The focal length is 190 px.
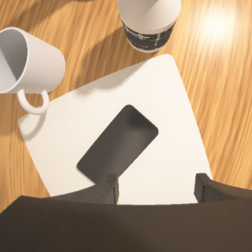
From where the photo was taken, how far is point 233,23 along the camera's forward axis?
0.259 m

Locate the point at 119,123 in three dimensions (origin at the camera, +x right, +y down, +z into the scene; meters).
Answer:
(-0.010, -0.004, 0.294)

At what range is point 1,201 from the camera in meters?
0.356

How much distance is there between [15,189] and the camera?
34.5 centimetres

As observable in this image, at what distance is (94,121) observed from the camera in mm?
306

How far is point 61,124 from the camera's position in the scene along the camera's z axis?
31.3 cm

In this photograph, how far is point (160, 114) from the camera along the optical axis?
29.4 centimetres

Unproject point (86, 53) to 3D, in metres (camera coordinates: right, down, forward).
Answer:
(-0.065, -0.116, 0.293)

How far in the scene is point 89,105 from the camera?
30.3 cm

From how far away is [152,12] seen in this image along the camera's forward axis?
0.163 meters

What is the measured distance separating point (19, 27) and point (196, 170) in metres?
0.419

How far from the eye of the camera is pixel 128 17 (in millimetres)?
176

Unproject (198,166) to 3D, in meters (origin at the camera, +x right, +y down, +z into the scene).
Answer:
(0.121, 0.068, 0.299)

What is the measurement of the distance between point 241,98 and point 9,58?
0.379 meters
